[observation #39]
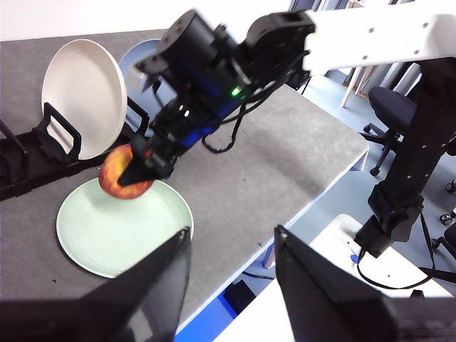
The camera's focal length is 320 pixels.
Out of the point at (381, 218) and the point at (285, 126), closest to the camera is the point at (381, 218).
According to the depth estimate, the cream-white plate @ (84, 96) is 57.8 cm from the camera.
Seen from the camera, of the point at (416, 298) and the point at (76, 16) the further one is the point at (76, 16).
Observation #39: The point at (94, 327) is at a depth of 5.7 cm.
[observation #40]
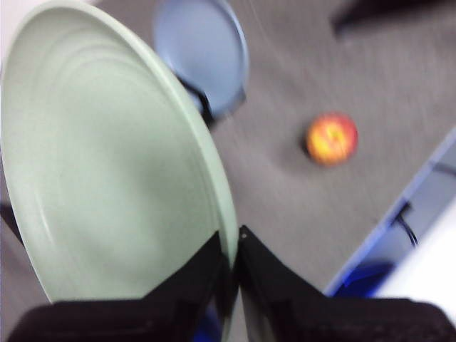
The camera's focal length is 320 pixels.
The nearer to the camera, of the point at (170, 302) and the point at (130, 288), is the point at (170, 302).
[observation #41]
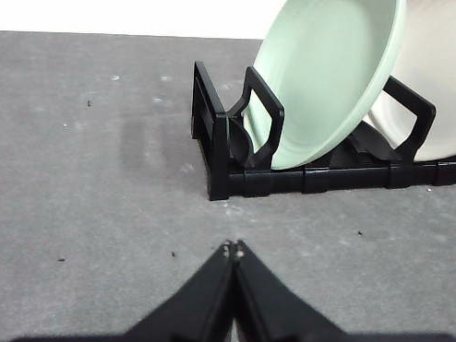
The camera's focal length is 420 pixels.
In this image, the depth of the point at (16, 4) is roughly 63.8 cm.
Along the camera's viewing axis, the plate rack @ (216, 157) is 33.5 cm out.
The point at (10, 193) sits 32.8 cm from the camera.
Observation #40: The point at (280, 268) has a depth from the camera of 9.4 cm.
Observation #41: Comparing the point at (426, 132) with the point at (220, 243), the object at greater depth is the point at (426, 132).
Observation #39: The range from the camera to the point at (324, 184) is 76.1 cm.
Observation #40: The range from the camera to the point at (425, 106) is 53.3 cm.
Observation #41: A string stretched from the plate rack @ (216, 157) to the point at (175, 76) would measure 26.4 cm.
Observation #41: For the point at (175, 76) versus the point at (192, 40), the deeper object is the point at (192, 40).
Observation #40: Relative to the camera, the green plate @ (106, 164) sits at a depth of 18.5 cm.
